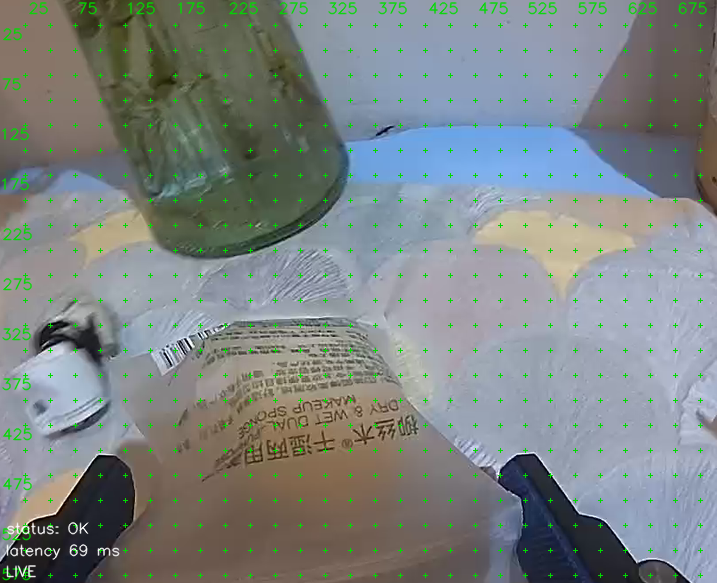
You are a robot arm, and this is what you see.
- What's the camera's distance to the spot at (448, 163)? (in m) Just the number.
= 0.231
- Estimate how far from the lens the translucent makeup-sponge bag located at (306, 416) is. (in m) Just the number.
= 0.096
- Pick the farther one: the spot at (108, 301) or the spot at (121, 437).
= spot at (108, 301)
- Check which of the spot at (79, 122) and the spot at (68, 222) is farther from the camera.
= spot at (79, 122)
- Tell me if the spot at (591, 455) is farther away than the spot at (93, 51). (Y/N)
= N.
